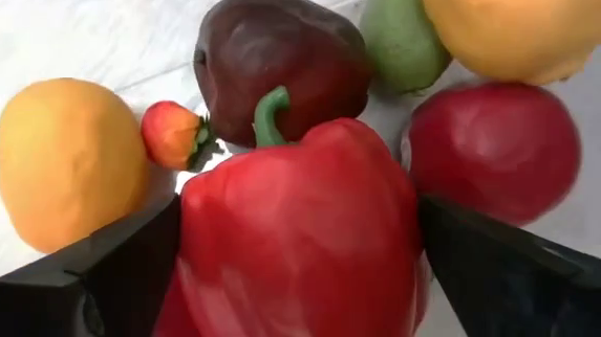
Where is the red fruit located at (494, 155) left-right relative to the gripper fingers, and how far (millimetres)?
The left/right gap between the gripper fingers and the red fruit located at (494, 155) measures 76 mm to the right.
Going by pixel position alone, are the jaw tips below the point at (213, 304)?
No.
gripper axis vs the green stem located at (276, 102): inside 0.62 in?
No.
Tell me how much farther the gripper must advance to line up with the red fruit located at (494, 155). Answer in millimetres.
The approach depth from the fingertips to the red fruit located at (494, 155) is about 24 mm.
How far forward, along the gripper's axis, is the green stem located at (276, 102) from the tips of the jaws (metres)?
Looking down the gripper's axis, the fingertips are behind the green stem located at (276, 102) by 0.020 m.
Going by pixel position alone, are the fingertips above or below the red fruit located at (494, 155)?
The fingertips appear below the red fruit located at (494, 155) in the photo.
